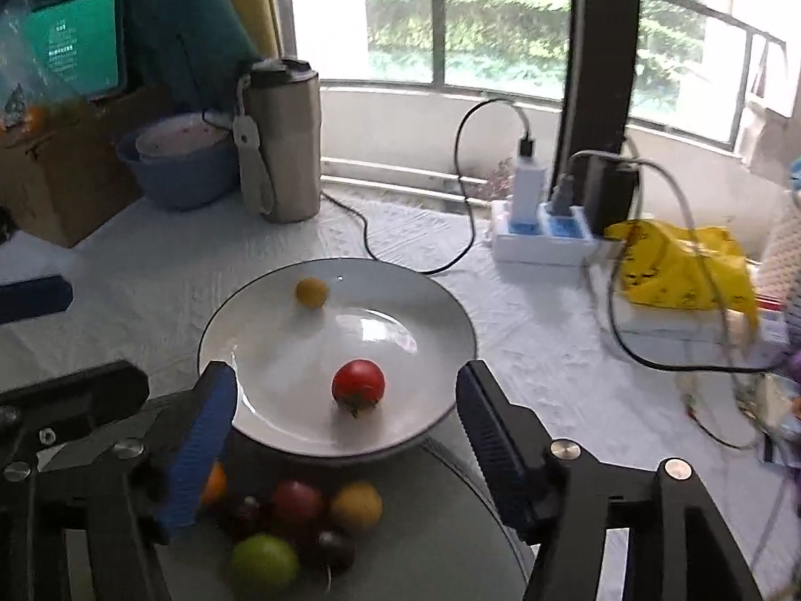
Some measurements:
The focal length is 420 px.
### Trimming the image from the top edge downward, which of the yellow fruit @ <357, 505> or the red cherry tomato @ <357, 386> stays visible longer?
the yellow fruit

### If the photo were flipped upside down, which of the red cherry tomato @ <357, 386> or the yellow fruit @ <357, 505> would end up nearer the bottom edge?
the red cherry tomato

